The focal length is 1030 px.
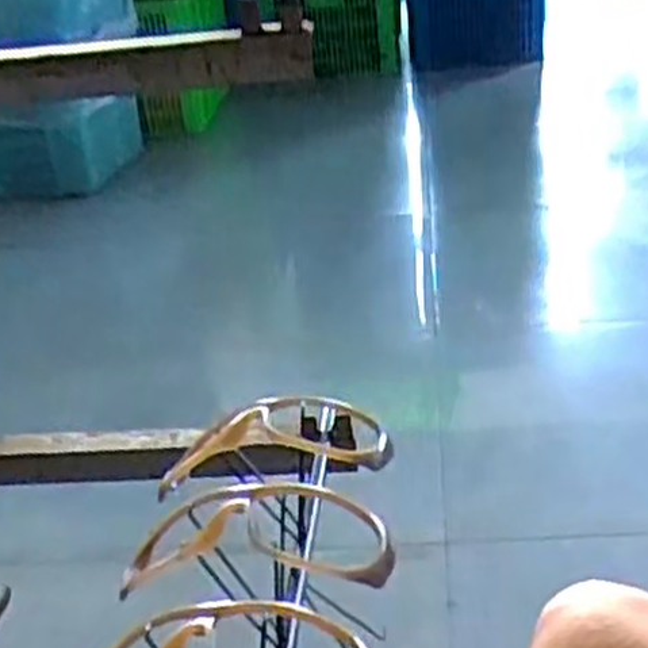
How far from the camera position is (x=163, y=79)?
516mm

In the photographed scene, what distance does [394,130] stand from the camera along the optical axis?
227.0cm

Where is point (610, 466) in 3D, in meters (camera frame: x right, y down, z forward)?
(0.355, 0.176, 1.265)

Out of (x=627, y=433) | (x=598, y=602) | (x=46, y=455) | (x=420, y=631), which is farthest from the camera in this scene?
(x=627, y=433)

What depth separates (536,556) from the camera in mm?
1135

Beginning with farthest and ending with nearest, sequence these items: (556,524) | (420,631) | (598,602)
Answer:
(556,524) → (420,631) → (598,602)

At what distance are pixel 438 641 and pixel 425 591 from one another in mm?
53

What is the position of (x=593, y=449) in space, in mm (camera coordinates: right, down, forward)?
(346, 162, 1314)

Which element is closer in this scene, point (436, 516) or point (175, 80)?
point (175, 80)

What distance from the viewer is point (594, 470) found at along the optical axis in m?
1.274

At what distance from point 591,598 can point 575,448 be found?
2.864ft

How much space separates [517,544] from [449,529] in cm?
7.7

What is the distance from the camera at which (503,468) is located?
133.3cm

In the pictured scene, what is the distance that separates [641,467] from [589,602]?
0.812 meters

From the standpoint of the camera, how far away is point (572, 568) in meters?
1.145

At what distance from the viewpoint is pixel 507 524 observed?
3.853 ft

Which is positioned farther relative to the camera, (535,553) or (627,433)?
(627,433)

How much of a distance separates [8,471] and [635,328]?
3.891ft

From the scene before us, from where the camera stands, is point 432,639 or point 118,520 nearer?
point 432,639

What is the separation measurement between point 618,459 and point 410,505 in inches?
10.98

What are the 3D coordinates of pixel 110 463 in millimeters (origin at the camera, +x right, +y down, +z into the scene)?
(-138, 91, 671)

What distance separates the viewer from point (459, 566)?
3.675ft

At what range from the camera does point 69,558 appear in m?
1.185
